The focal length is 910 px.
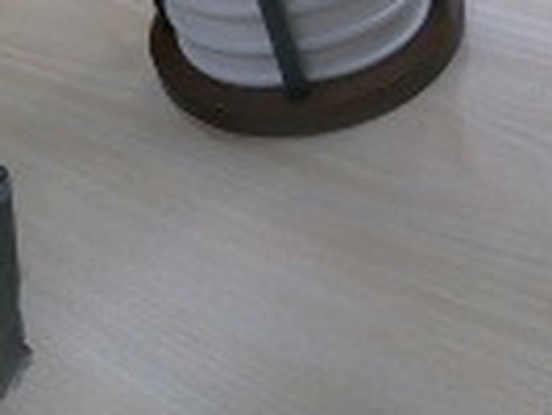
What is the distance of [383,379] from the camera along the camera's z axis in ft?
0.705

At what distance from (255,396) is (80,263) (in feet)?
0.234

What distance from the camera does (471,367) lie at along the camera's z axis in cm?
21.2

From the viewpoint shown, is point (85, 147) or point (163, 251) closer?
point (163, 251)

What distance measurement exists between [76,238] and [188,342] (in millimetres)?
56

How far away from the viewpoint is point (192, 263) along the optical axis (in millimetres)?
251

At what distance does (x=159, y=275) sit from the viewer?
0.821ft

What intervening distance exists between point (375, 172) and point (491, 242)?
42 mm

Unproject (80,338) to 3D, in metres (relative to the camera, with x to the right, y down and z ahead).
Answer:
(-0.052, 0.034, 0.241)

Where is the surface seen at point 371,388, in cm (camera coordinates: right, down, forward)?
(2.2, 4.2, 21.4)

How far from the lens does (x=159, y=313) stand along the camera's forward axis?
241mm

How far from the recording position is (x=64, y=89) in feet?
1.043

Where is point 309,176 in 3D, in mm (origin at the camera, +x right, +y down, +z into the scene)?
(10, -9, 264)

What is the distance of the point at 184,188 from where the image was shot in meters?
0.272

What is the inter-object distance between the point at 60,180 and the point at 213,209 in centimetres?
5.6

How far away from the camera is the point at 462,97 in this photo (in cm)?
27.3

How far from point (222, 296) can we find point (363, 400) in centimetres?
5.0

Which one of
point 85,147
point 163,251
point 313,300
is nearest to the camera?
point 313,300

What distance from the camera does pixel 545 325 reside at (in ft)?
0.706

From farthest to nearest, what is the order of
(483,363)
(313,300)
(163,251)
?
(163,251)
(313,300)
(483,363)

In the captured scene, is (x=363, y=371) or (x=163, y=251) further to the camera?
(x=163, y=251)

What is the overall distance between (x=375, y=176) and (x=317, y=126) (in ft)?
0.086
